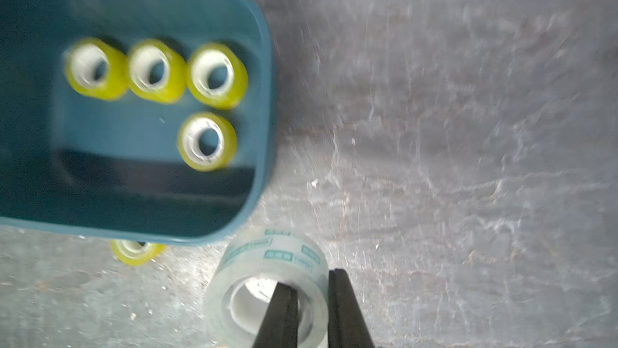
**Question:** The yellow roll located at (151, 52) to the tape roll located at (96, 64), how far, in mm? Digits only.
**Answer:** 69

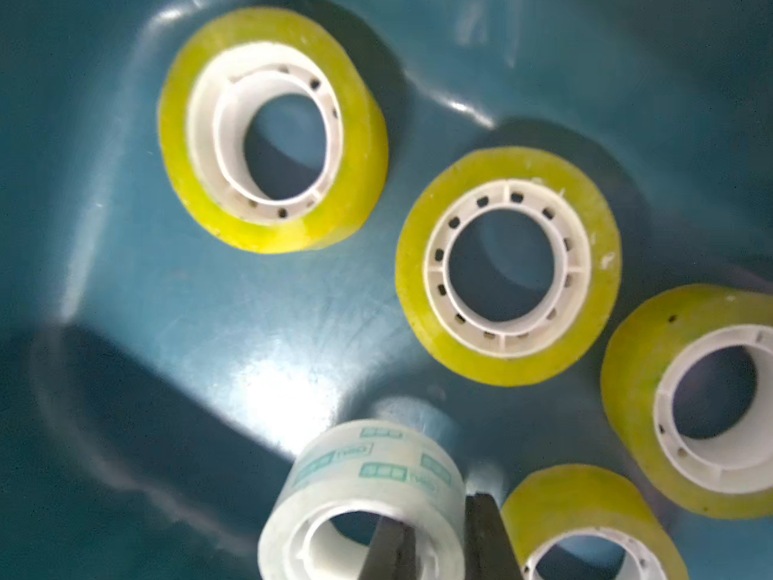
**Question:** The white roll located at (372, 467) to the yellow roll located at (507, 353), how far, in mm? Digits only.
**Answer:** 37

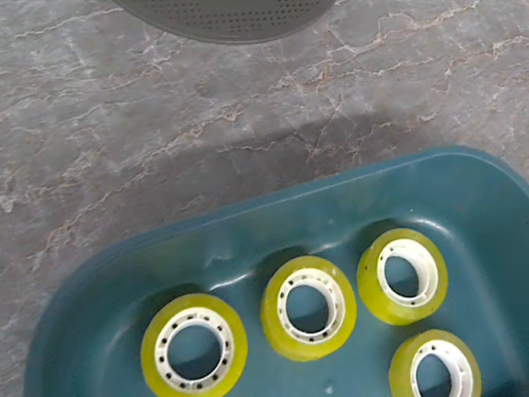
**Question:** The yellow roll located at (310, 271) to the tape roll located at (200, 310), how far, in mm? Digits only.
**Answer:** 59

